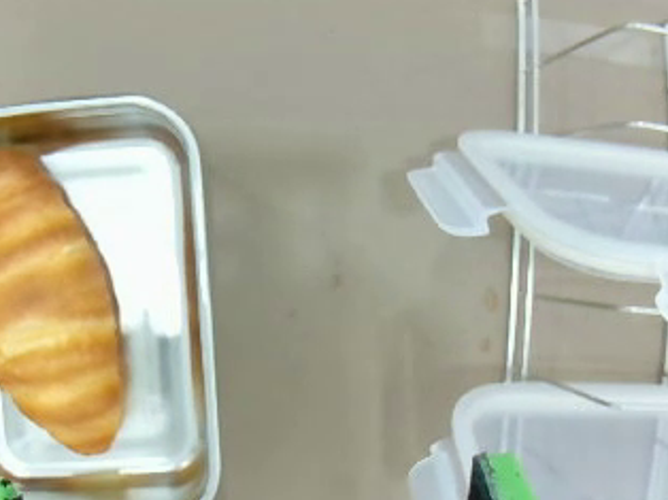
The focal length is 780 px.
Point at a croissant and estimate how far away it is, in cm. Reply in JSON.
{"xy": [37, 296], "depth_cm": 32.4}
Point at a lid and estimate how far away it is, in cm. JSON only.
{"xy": [613, 228], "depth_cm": 22.8}
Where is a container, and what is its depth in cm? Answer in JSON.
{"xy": [122, 154], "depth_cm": 36.3}
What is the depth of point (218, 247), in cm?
36.8
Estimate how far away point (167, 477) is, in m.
0.38
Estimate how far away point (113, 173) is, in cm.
36.4
